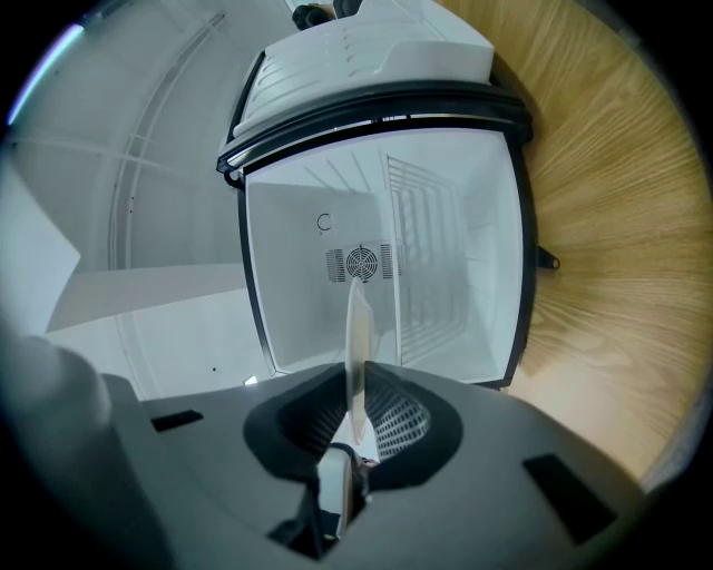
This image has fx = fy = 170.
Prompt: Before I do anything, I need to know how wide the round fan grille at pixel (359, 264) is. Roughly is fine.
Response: 0.08 m

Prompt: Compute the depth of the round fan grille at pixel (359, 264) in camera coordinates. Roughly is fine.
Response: 0.42 m

